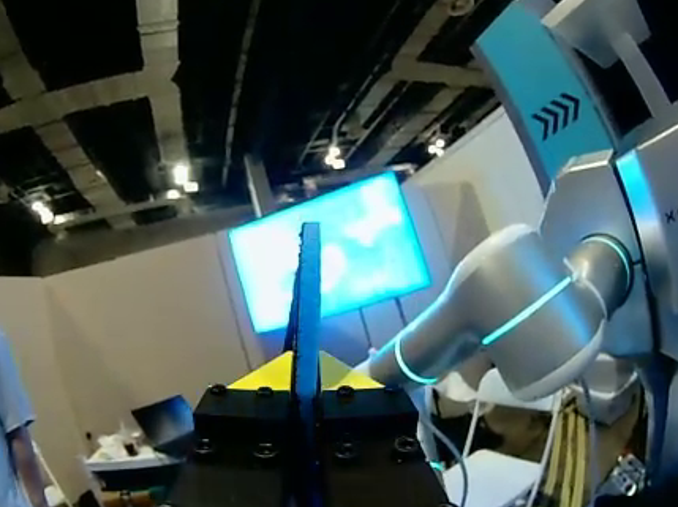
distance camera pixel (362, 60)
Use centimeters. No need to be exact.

That's 506 cm.

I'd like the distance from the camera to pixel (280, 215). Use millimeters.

I'd say 1862 mm.

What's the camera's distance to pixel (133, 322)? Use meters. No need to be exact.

Estimated at 1.97 m.

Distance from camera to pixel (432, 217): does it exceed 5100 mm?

no

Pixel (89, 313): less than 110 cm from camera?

no

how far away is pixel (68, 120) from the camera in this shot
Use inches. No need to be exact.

Around 151 in.

